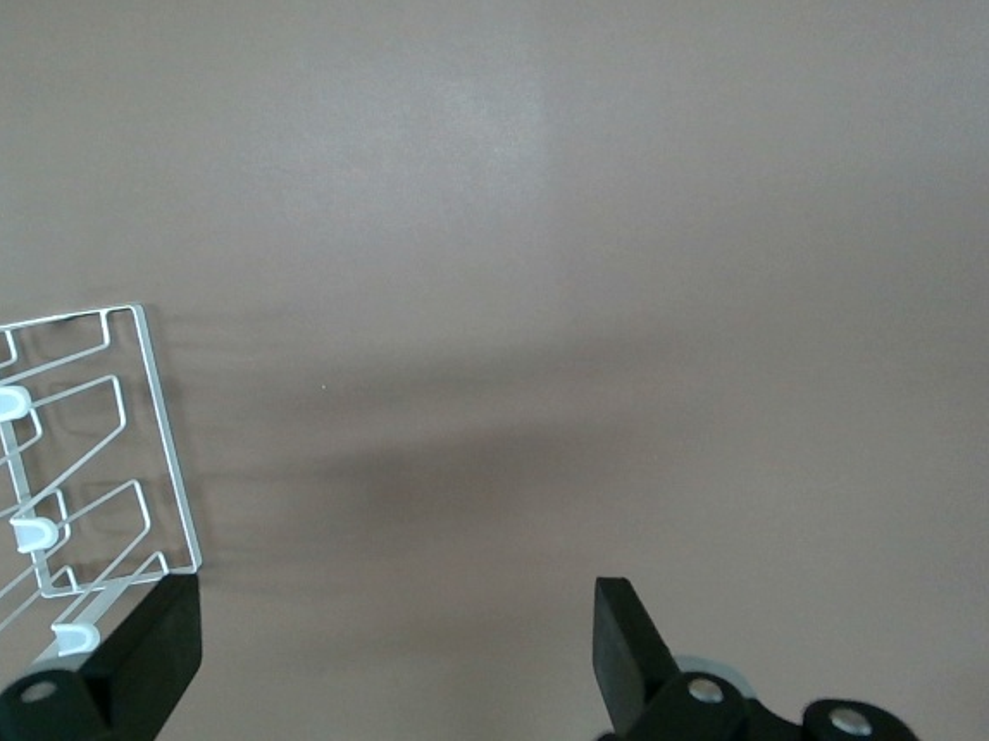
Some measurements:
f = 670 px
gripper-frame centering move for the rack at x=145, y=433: 9.1 in left, 2.0 in down.
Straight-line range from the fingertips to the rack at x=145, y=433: 17.3 in.
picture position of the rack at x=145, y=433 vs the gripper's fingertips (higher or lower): Higher.
